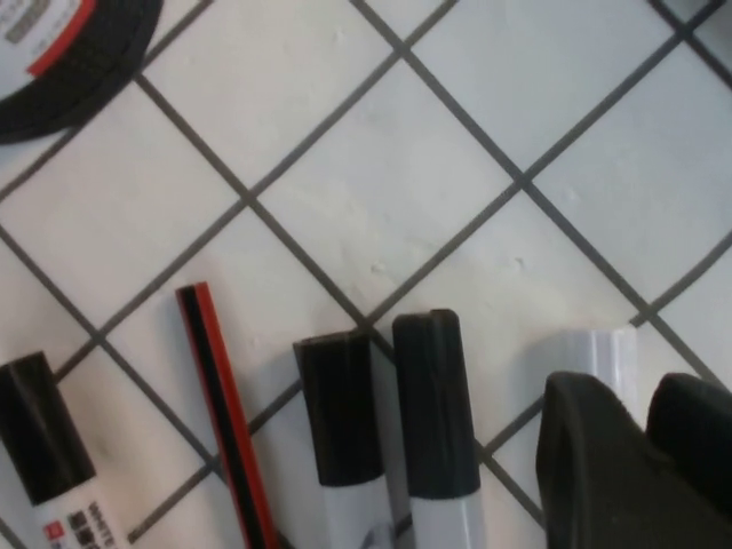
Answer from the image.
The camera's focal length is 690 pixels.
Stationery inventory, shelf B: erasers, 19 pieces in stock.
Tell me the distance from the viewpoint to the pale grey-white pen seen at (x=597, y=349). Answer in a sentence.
I'd estimate 5.5 in.
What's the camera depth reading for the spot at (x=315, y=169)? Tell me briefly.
6.2 in, roughly.
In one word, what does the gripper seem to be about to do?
Grasping
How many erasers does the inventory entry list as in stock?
The entry lists 19 pieces in stock.
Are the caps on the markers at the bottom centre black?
Yes, they are black.
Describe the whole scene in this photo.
Several markers and a thin striped pencil lie on a white surface with a grid of dark lines. Part of a round object shows in the top left corner. Dark gripper fingers come in at the lower right, close to a white object.
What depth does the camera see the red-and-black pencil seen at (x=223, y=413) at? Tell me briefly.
Estimated at 6.0 in.
